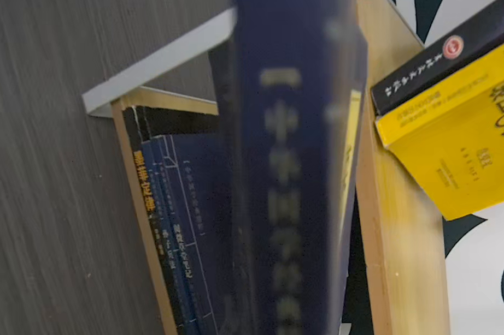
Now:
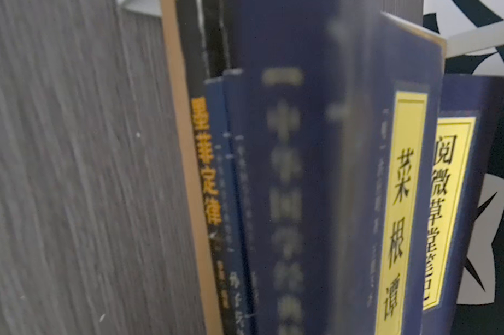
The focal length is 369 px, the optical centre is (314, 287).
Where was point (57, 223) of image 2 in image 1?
[63, 221]
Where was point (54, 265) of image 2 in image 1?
[63, 243]
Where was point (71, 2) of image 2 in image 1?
[64, 114]
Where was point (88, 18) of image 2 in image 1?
[72, 121]
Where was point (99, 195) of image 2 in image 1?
[83, 207]
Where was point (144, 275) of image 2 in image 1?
[109, 252]
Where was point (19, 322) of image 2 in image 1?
[47, 272]
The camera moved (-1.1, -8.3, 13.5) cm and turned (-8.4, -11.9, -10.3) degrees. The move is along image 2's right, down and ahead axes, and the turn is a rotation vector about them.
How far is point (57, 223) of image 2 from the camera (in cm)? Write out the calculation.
Match in image 1: (63, 221)
Lens distortion: small
Corrected for the turn = (63, 221) rotated by (8.4, 11.9, 10.3) degrees = (173, 138)
Disparity in x = 173 - 57 = 116 px
Pixels from centre = 173 - 314 = -141 px
Depth = (focal length × move right - pixels from centre × move ahead) / disparity = (369 × (-1.1) - (-141) × 13.5) / 116 = (-405.9 - (-1903.5)) / 116 = 1497.6 / 116 = 12.9 cm
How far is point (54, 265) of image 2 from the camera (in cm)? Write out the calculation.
Match in image 1: (63, 243)
Lens distortion: small
Corrected for the turn = (63, 243) rotated by (8.4, 11.9, 10.3) degrees = (171, 160)
Disparity in x = 171 - 54 = 117 px
Pixels from centre = 171 - 314 = -143 px
Depth = (focal length × move right - pixels from centre × move ahead) / disparity = (369 × (-1.1) - (-143) × 13.5) / 117 = (-405.9 - (-1930.5)) / 117 = 1524.6 / 117 = 13.0 cm
